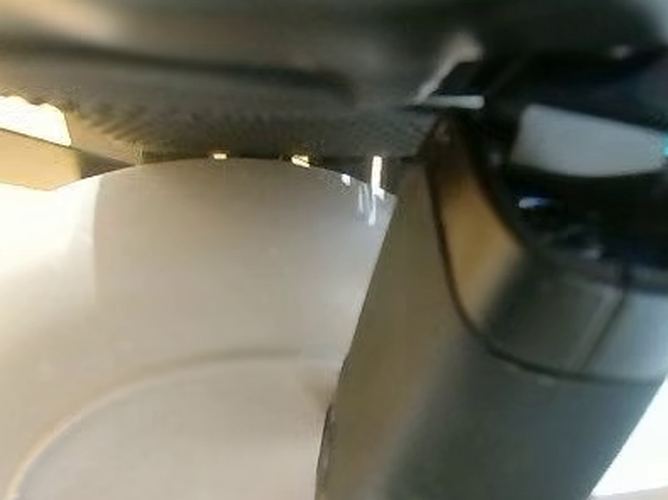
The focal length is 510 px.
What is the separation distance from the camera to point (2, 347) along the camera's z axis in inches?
3.69

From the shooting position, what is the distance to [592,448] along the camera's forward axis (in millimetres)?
60

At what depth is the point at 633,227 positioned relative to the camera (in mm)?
56

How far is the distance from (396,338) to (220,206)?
5.2 centimetres

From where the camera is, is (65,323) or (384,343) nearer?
(384,343)

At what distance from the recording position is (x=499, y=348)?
0.174 feet

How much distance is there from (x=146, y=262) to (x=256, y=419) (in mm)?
39

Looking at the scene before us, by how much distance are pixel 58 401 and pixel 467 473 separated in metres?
0.08

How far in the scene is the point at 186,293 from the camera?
9.6cm

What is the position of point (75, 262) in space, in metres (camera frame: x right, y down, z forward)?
(-0.049, 0.003, 0.097)

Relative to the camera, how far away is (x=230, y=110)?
7.0 centimetres

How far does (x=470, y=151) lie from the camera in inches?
2.23

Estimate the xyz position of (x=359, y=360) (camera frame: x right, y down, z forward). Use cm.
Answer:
(0.4, 1.6, 7.4)

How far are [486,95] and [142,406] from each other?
3.24 inches

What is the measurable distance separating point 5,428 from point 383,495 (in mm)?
76

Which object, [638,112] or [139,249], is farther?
[139,249]

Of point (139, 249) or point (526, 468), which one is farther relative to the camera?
point (139, 249)

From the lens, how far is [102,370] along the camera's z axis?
95 millimetres

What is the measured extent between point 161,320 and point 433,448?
0.187 ft

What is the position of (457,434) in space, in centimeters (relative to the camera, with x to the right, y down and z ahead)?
(1.4, 2.2, 5.9)

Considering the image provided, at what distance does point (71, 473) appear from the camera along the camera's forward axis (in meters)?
0.10
